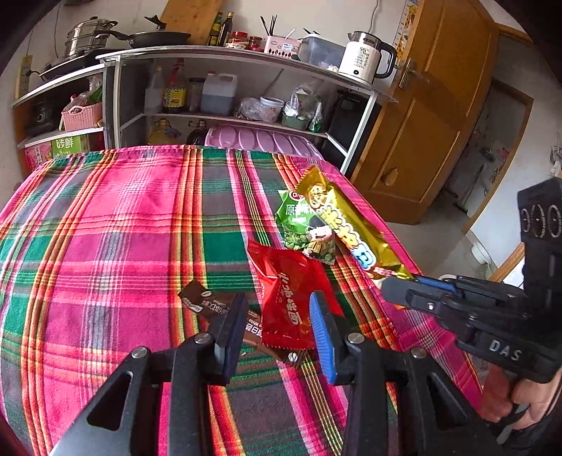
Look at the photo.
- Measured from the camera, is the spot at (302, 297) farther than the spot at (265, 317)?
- yes
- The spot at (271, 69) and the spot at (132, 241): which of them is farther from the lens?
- The spot at (271, 69) lies farther out.
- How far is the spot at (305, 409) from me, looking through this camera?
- It's about 105mm away.
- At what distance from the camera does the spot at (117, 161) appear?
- It's roughly 241mm from the lens.
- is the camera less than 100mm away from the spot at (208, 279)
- no
